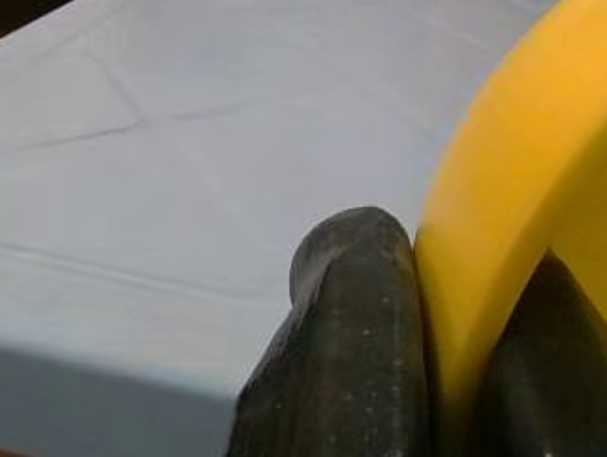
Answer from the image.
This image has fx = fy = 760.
which is deeper the point at <126, 405> or the point at <96, 79>
Reply in plain English. Answer: The point at <96, 79>, I'd say.
How distant is the point at <450, 301> from the point at <205, 260>? I need it in millimetres. Reply in plain English. Answer: My estimate is 153 mm.
depth from camera for the point at <333, 68>
I need it in millimetres. Reply in plain English. Answer: Somewhere near 366 mm.
